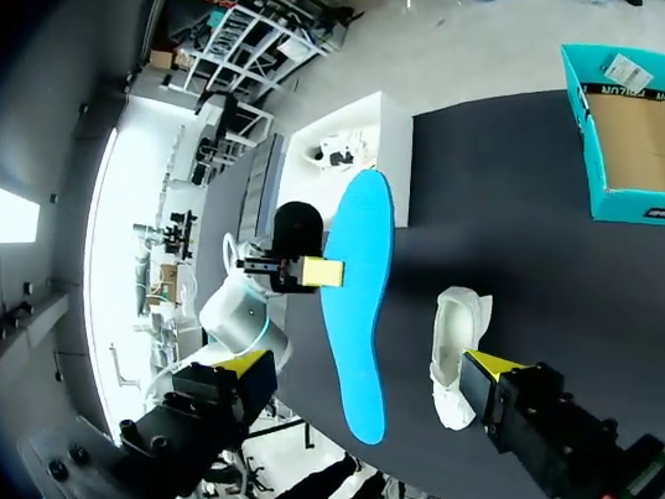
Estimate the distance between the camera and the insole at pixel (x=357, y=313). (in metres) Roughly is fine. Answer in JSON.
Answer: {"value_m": 0.2}
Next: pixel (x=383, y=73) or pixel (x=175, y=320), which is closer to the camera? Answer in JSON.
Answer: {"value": "pixel (x=383, y=73)"}
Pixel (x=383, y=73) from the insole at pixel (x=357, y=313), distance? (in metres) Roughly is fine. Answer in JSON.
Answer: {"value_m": 2.3}
